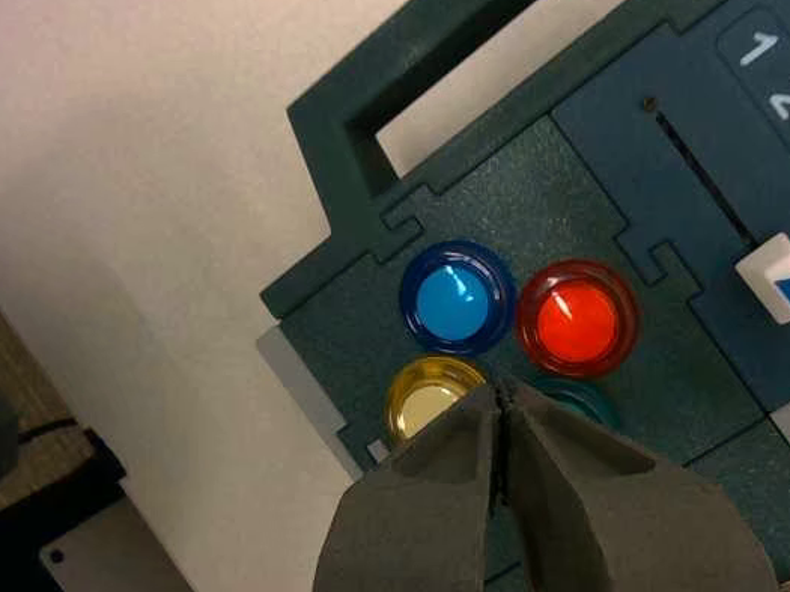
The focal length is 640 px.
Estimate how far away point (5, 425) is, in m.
0.202
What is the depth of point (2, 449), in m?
0.205
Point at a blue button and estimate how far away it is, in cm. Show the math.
Pixel: (452, 302)
Endpoints: (427, 277), (479, 329)
Span in pixels = sqrt((479 - 427)**2 + (329 - 277)**2) = 74 px
Real span ~ 2.0 cm
Distance from the camera = focal length * real span / span in pixels = 640 * 2.0 / 74 = 17.3 cm
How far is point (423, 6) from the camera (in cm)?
17.4
